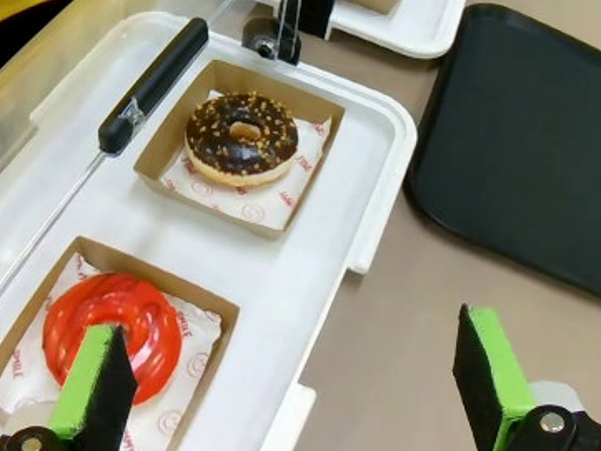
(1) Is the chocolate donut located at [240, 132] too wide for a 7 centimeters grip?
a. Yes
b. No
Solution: a. Yes
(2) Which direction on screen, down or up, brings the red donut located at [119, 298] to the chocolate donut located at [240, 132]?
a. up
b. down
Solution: a. up
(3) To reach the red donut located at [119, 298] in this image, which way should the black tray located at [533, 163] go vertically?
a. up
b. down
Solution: b. down
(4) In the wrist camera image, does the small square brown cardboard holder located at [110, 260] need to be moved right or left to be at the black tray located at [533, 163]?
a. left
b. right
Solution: b. right
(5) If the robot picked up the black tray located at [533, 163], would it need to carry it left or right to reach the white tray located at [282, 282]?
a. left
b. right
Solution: a. left
